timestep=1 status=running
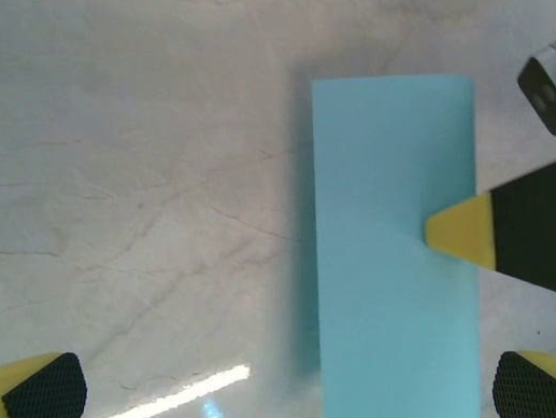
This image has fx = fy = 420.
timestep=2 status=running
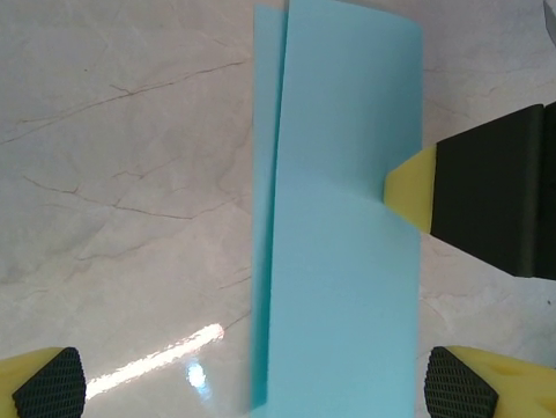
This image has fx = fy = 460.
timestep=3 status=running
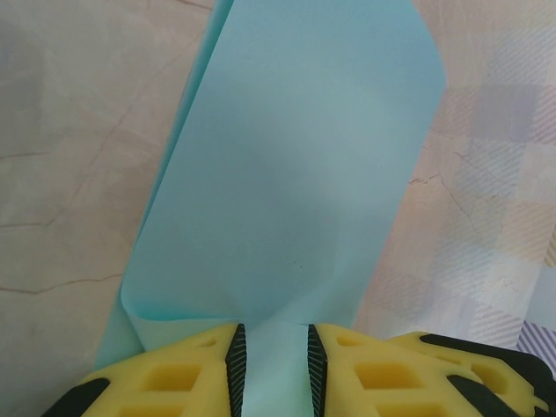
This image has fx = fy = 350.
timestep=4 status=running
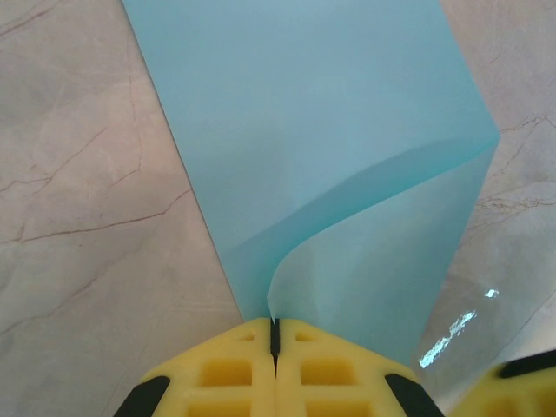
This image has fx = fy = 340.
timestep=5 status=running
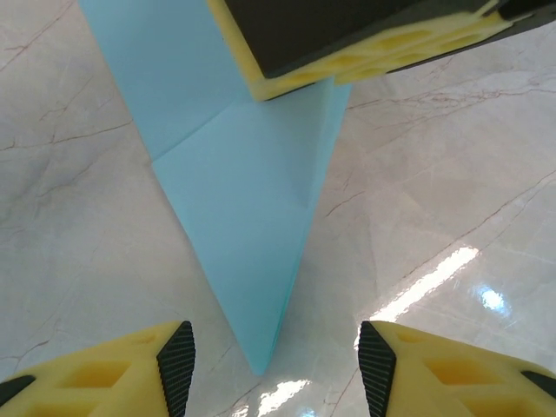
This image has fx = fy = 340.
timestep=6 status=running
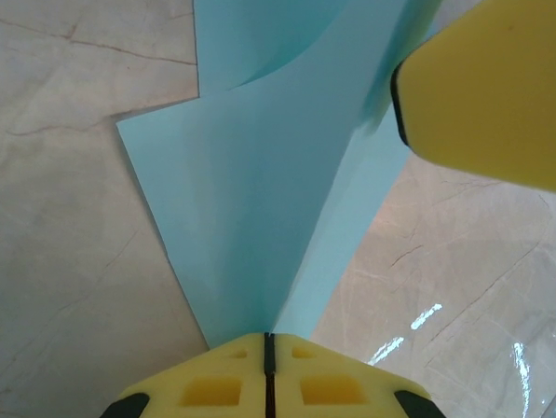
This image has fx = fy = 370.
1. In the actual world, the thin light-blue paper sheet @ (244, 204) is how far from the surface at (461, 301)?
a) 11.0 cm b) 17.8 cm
a
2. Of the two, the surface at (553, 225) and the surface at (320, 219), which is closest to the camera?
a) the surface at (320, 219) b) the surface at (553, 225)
a
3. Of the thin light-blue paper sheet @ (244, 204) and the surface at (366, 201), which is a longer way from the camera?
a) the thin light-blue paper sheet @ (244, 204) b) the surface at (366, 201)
b
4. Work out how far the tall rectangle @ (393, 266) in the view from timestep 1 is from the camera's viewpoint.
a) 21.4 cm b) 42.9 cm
a
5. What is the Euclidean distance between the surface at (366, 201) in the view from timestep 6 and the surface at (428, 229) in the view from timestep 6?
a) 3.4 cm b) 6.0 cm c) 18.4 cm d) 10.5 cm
a
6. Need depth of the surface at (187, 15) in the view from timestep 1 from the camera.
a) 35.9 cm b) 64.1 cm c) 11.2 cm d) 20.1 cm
d
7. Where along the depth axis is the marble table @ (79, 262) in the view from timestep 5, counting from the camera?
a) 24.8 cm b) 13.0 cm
b
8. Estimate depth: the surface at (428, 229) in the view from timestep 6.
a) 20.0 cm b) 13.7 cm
b
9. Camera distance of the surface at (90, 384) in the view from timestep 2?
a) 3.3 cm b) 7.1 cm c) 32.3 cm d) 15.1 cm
d
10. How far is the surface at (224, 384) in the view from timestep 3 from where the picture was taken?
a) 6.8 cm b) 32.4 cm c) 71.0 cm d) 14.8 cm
a
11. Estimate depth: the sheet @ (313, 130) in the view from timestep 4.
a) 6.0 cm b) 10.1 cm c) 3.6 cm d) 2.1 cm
b
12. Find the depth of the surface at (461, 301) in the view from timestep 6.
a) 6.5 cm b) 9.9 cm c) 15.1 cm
c
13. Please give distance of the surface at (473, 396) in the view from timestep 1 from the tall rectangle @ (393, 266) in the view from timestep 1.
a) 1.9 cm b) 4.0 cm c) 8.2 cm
c
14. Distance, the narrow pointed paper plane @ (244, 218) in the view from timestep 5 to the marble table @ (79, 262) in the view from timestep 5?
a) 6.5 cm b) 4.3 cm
a
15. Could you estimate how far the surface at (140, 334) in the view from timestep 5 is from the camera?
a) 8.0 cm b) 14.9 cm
a
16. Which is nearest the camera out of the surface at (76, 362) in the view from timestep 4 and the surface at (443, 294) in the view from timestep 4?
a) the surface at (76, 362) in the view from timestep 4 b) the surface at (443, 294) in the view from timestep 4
a
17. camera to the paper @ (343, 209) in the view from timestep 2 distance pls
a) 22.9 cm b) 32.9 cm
a
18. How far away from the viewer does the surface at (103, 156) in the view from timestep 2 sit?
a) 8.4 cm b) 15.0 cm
b
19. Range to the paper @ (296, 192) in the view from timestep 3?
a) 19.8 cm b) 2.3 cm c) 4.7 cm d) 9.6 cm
d
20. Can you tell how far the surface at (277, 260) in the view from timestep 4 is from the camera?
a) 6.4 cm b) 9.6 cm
b
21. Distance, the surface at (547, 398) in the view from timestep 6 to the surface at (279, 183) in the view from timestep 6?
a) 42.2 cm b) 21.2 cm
b
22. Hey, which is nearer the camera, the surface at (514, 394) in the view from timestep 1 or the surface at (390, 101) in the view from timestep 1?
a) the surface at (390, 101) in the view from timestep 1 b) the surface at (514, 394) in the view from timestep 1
b
